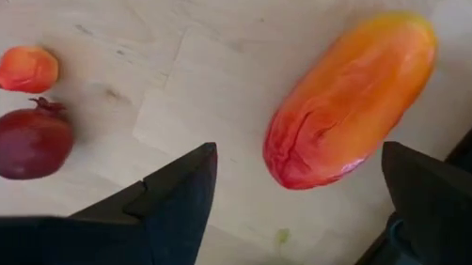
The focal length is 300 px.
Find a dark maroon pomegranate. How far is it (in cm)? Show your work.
Pixel: (28, 139)
Edges: (13, 112), (48, 174)
Apparent size = √((48 - 13)² + (174 - 112)²) = 71 px
Physical size ≈ 4.5 cm
Distance from the camera = focal length × physical size / apparent size = 300 × 4.5 / 71 = 19.0 cm
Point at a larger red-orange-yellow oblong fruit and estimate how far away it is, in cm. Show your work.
Pixel: (344, 106)
Edges: (281, 183), (419, 16)
Apparent size = √((419 - 281)² + (183 - 16)²) = 217 px
Physical size ≈ 11.3 cm
Distance from the camera = focal length × physical size / apparent size = 300 × 11.3 / 217 = 15.6 cm
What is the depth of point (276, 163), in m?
0.171
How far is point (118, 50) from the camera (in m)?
0.201
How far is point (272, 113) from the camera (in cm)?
20.8
